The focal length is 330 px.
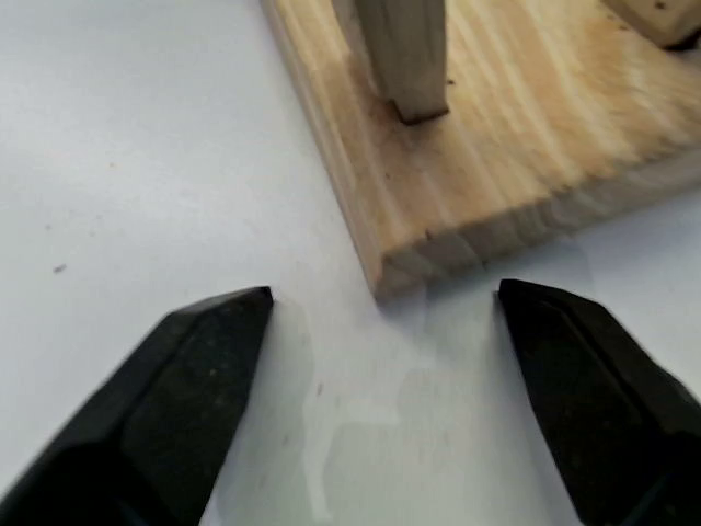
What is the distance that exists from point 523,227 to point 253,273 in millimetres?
81

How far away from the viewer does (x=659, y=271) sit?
0.100 metres

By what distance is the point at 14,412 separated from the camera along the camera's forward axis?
0.091m

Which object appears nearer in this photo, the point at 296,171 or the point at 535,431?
the point at 535,431

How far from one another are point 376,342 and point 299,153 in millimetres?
75

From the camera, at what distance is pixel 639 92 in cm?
8.6

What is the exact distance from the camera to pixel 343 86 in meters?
0.097

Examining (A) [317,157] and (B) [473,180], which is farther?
(A) [317,157]

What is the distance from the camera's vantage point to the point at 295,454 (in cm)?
8.5

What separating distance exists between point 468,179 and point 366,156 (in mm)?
27

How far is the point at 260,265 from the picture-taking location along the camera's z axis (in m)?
0.106

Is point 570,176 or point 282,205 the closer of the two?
point 570,176

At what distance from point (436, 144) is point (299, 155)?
5.6cm

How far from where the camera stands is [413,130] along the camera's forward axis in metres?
0.089

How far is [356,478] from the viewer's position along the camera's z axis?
0.083 meters

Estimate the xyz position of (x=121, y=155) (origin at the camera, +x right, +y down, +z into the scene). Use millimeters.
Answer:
(-92, -47, 125)

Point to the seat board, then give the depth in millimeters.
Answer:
(482, 153), 85 millimeters

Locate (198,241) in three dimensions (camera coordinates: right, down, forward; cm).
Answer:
(-5.5, -1.3, 10.9)
